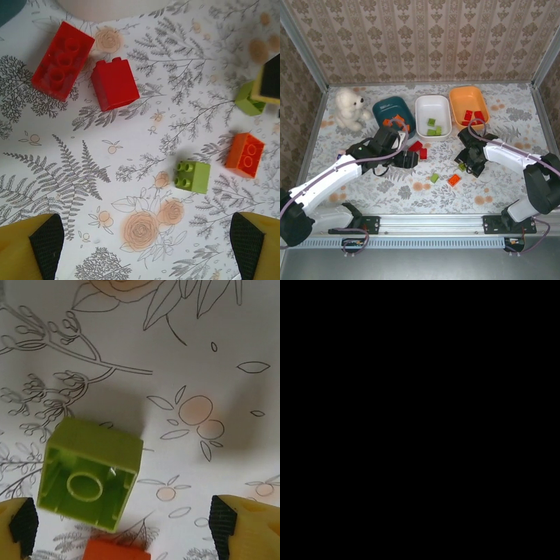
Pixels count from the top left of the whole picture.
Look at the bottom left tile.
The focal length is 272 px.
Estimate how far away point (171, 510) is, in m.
0.12
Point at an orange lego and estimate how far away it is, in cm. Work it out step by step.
Location: (115, 558)
Endpoints: (84, 555), (150, 555)
Apparent size = 150 - 84 = 66 px
Actual size ≈ 3.2 cm
Distance from the camera = focal length * actual size / apparent size = 272 * 3.2 / 66 = 13.2 cm
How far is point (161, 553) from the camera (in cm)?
13.6
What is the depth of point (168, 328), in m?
0.09
